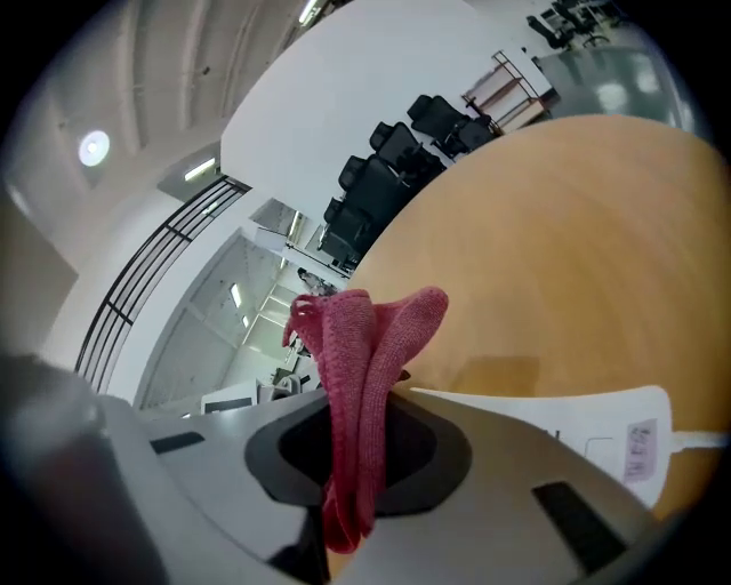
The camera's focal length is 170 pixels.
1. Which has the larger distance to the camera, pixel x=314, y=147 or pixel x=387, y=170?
pixel x=314, y=147
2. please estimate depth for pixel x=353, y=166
4.5 ft
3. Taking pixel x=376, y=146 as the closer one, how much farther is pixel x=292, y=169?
2.3 ft
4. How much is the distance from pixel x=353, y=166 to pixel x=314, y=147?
4.2 ft
